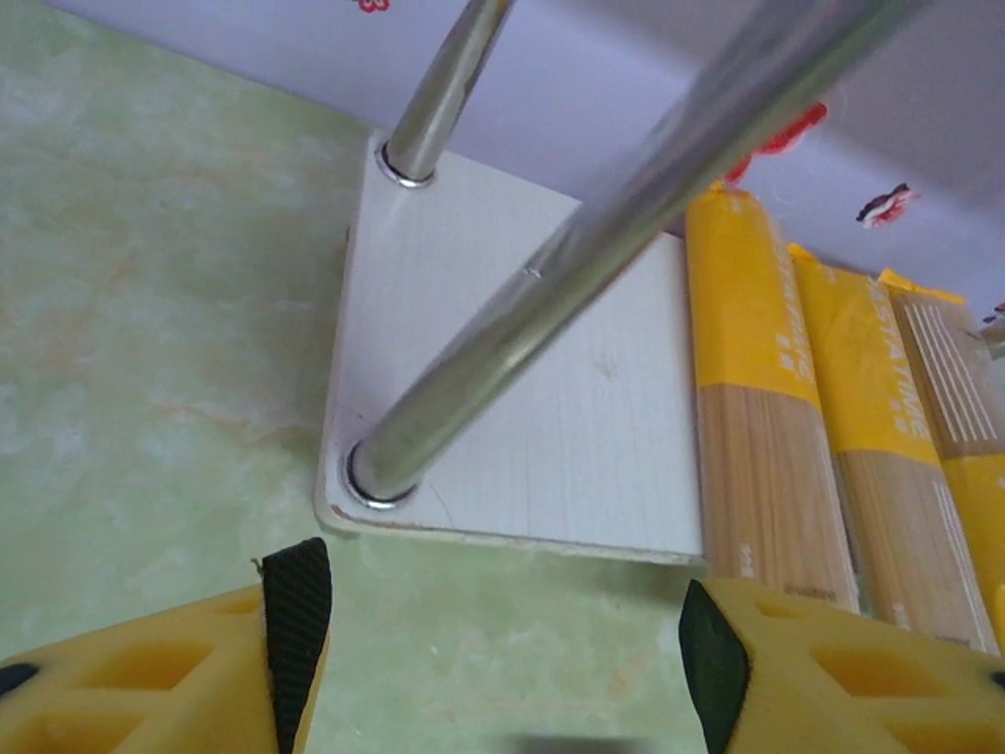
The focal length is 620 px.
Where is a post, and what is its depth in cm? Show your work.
Pixel: (410, 156)
Endpoints: (425, 77), (467, 97)
Apparent span = √((467 - 425)² + (97 - 77)²) = 47 px
Actual span ≈ 2.0 cm
Depth = focal length · actual span / apparent span = 620 · 2.0 / 47 = 26.4 cm
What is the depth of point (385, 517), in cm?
22.3
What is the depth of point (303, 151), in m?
0.363
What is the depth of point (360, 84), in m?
0.377
